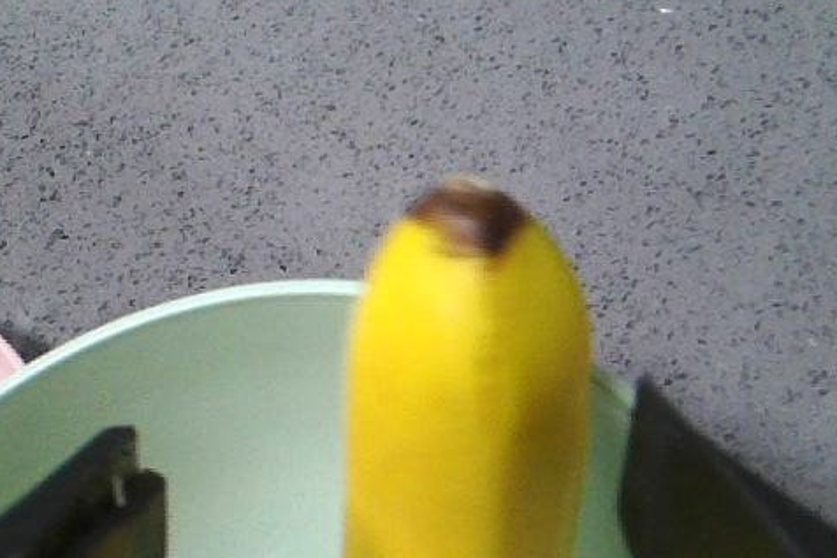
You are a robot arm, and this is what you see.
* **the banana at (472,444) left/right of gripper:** Right.
